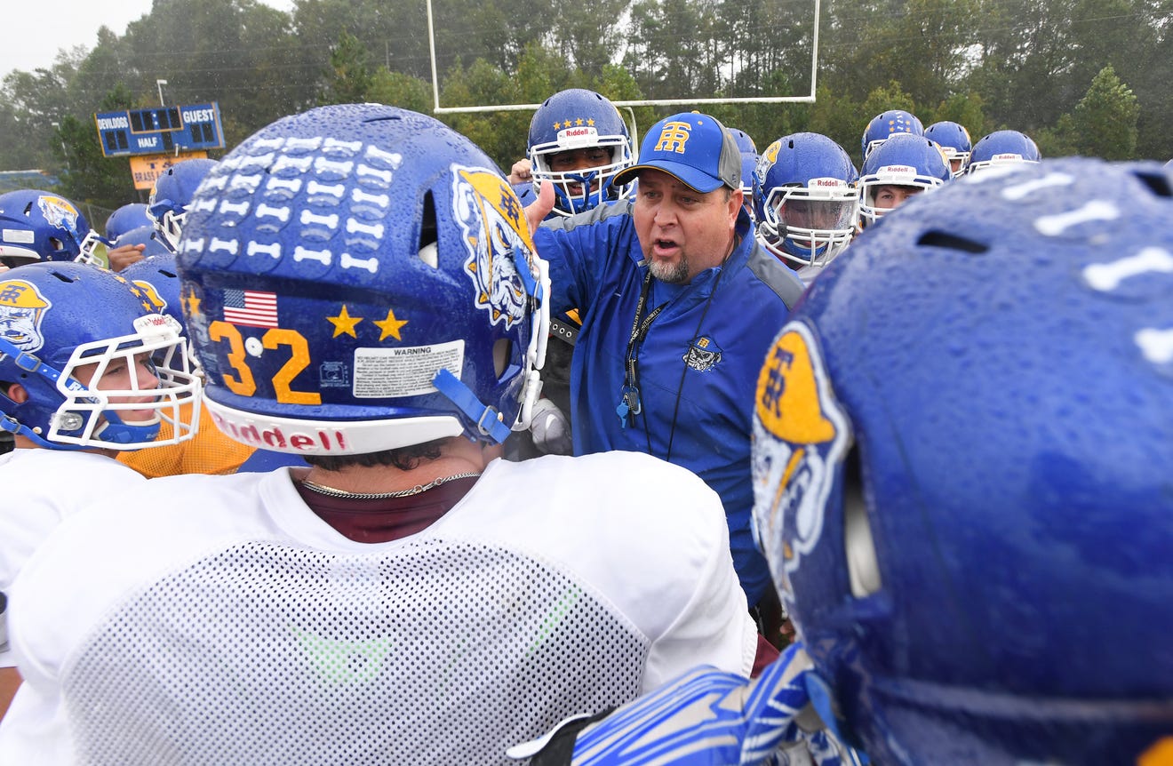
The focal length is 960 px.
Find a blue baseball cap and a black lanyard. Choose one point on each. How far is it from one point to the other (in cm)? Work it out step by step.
Blue baseball cap: at (690, 153), depth: about 141.9 cm
Black lanyard: at (634, 355), depth: about 140.3 cm
Offset across the image: about 31.2 cm
Depth offset = 141.9 - 140.3 = 1.6 cm
Distance = sqrt(offset across the image^2 + depth offset^2) = sqrt(31.2^2 + 1.6^2) = 31.2 cm
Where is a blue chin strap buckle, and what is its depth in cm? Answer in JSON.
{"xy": [472, 407], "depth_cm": 80.4}
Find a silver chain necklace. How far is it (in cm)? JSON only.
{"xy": [384, 494], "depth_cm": 76.2}
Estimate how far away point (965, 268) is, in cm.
46.0
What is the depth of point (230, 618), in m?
0.680
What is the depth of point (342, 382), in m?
0.758
